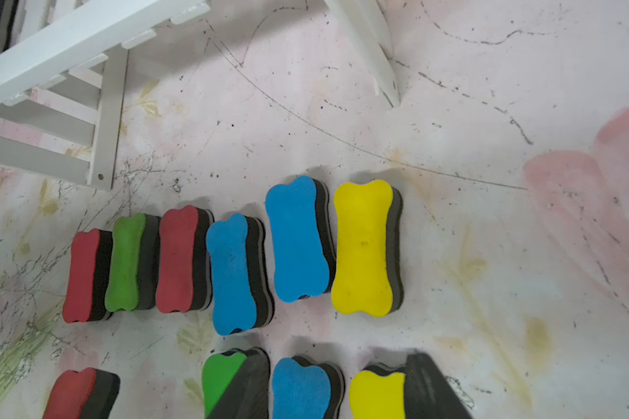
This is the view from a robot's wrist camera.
Distance from the claw tips to the blue eraser at 298,201 is estimated at 14.7 cm.
